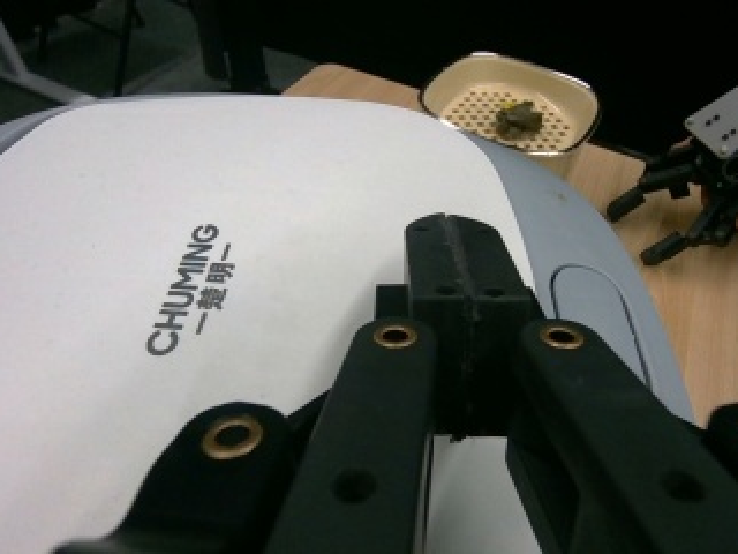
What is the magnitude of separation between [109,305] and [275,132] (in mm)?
74

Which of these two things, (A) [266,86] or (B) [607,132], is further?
(A) [266,86]

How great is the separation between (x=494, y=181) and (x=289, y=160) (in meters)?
0.062

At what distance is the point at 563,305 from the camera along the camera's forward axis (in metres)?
0.117

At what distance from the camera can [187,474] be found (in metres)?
0.056

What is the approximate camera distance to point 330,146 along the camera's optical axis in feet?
0.519

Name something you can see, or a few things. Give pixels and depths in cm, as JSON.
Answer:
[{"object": "lid button", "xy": [593, 305], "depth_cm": 12.0}, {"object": "cream pot", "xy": [568, 98], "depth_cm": 43.7}]

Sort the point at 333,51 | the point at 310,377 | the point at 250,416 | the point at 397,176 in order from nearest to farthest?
1. the point at 250,416
2. the point at 310,377
3. the point at 397,176
4. the point at 333,51

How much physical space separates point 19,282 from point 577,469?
123 mm

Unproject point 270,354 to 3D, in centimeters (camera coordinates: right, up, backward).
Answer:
(-1.9, -1.5, -10.1)

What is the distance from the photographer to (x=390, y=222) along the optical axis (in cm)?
12.9

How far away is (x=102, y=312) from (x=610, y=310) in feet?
0.390

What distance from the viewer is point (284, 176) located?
0.147 m

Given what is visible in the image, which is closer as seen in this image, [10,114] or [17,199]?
[17,199]

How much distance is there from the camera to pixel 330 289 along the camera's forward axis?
11.6cm

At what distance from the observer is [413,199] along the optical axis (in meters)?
0.141

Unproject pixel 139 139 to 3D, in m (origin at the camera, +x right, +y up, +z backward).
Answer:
(-0.068, 0.041, -0.156)

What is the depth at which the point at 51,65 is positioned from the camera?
6.388 feet
